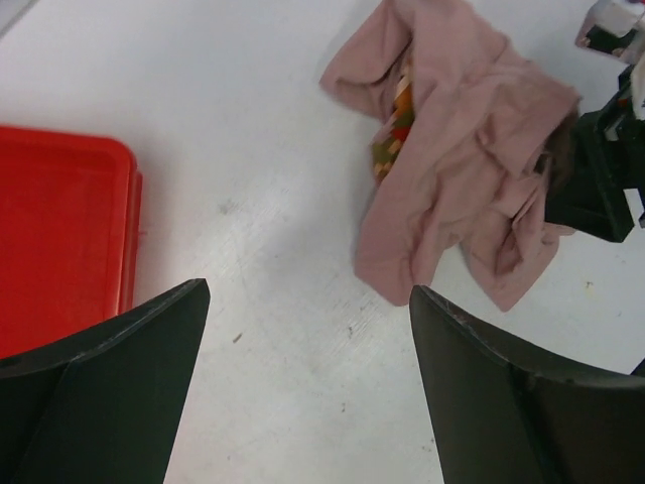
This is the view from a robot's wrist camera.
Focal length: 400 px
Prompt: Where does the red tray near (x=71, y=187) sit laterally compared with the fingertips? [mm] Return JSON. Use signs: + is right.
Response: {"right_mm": -234}

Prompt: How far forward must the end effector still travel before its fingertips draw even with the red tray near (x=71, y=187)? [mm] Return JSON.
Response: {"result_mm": 194}

